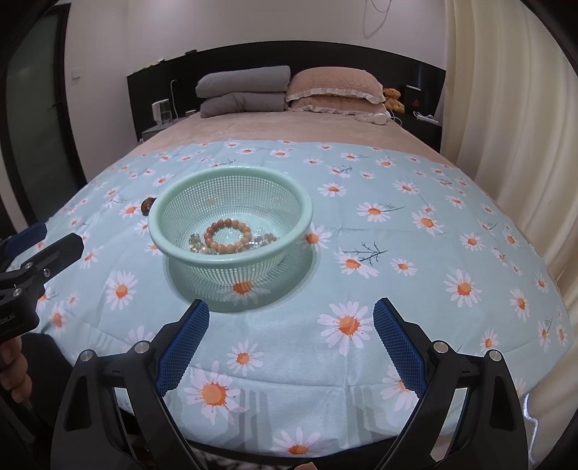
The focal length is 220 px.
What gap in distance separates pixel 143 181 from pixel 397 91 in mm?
1896

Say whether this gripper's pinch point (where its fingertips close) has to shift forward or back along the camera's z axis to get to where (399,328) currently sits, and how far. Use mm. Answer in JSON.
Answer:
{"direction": "back", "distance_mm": 53}

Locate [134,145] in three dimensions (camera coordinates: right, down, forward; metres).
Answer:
(-1.651, -1.018, 1.806)

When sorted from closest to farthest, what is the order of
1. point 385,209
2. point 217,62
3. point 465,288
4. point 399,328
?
point 399,328 < point 465,288 < point 385,209 < point 217,62

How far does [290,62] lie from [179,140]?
47.83 inches

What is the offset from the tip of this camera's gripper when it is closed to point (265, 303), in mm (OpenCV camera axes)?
(-27, 34, 115)

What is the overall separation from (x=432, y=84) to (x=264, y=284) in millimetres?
2171

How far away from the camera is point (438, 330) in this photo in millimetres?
203

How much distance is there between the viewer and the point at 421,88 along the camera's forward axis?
1.327 metres

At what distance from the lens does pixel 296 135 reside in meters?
0.764

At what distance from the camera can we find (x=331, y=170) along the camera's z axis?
0.509 m

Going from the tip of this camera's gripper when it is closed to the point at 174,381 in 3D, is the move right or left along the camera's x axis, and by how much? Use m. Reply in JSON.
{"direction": "left", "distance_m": 0.045}

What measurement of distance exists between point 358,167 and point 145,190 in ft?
1.791

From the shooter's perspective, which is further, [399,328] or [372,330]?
[372,330]

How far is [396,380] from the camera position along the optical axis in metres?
0.172

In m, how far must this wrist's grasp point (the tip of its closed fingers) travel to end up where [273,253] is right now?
0.088

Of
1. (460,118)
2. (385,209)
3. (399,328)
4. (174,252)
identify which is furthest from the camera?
(460,118)

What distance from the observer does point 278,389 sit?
0.177m

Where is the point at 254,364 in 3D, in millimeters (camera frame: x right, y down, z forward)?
(-34, 123, 194)

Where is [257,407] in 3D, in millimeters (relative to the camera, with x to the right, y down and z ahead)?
(-29, 155, 162)

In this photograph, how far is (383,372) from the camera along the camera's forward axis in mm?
180

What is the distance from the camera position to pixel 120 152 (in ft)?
5.295

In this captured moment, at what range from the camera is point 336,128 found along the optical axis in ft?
2.884

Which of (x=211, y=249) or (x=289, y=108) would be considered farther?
(x=289, y=108)

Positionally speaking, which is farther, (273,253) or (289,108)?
(289,108)

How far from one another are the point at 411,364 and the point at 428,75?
7.335 feet
